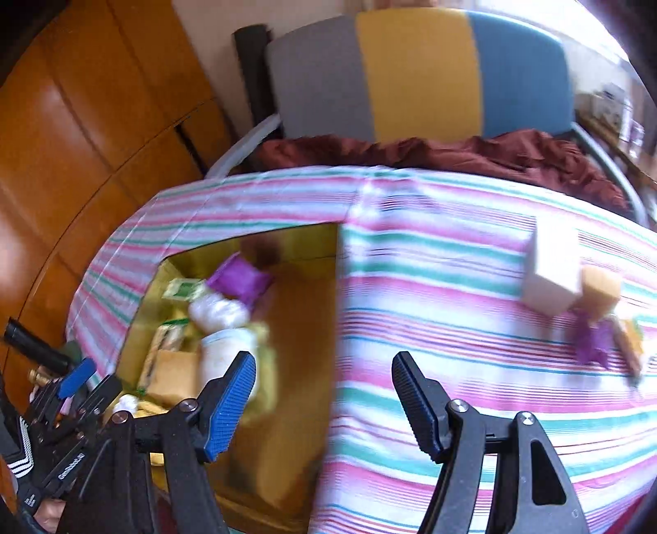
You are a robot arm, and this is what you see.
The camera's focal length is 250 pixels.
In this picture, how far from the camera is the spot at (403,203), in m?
0.310
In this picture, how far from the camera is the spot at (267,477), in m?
0.170
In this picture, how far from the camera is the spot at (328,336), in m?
0.235
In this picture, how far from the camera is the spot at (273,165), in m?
0.492
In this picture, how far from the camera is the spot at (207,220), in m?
0.433
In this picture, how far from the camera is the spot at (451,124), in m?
0.616
